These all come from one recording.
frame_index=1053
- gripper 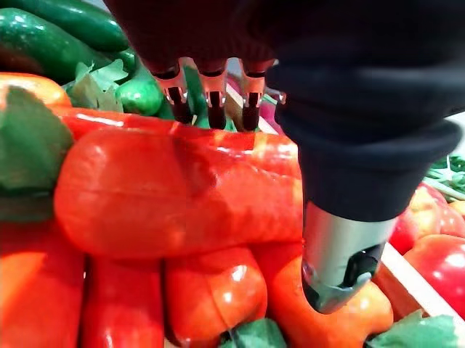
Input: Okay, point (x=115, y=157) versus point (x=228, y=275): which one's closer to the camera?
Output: Between point (x=115, y=157) and point (x=228, y=275), the one that comes first in depth is point (x=115, y=157).
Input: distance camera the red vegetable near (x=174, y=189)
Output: The red vegetable near (x=174, y=189) sits 0.093 metres from the camera.
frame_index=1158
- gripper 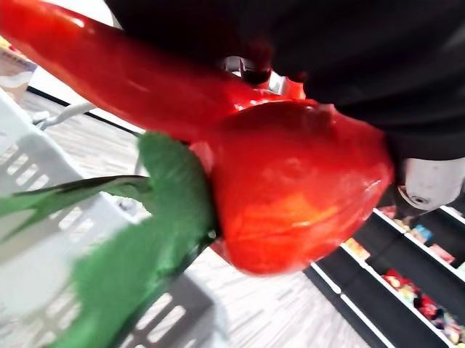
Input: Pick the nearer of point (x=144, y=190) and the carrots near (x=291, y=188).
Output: Looking at point (x=144, y=190) and the carrots near (x=291, y=188), the camera sits closer to the carrots near (x=291, y=188).
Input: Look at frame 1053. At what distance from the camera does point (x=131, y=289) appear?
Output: In camera coordinates, point (x=131, y=289) has a depth of 0.104 metres.
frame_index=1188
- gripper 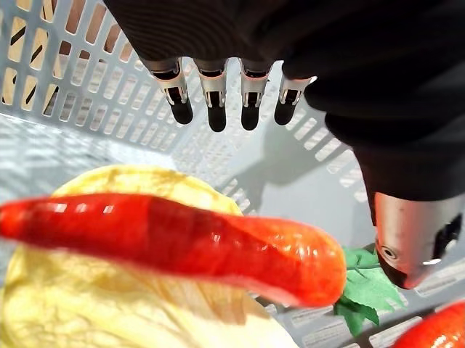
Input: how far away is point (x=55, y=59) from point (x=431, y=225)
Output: The distance of point (x=431, y=225) from point (x=55, y=59) is about 0.305 metres.
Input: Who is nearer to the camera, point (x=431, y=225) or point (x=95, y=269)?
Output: In the depth comparison of point (x=431, y=225) and point (x=95, y=269), the closer one is point (x=431, y=225).
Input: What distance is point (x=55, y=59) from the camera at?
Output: The distance from the camera to point (x=55, y=59) is 0.206 metres.
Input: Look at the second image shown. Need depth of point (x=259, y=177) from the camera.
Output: Measured from the camera, point (x=259, y=177) is 0.068 metres away.
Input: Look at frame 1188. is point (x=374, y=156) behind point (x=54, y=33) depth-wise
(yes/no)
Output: no
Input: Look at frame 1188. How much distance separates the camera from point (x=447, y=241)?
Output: Relative to the camera, point (x=447, y=241) sits at a depth of 0.087 metres.
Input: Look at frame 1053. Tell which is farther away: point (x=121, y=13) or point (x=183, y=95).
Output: Comparing point (x=121, y=13) with point (x=183, y=95), the object at greater depth is point (x=183, y=95).
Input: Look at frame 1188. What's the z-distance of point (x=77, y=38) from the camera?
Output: In camera coordinates, point (x=77, y=38) has a depth of 0.201 metres.
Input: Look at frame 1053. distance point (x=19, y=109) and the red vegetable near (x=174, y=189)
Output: The Euclidean distance from point (x=19, y=109) to the red vegetable near (x=174, y=189) measures 0.055 metres.
